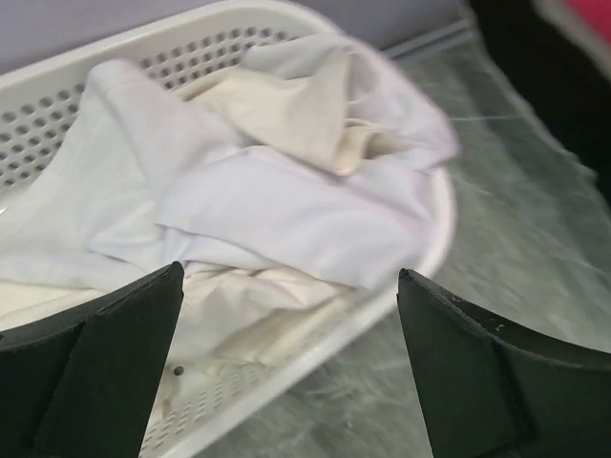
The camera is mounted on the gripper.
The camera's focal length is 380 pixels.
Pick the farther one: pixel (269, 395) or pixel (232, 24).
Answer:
pixel (232, 24)
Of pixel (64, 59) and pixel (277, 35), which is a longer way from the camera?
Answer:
Pixel (277, 35) is further.
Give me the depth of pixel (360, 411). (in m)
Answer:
Maybe 0.277 m.
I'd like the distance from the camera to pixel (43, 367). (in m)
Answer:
Around 0.071 m.
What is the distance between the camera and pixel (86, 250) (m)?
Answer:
That's 0.243 m.
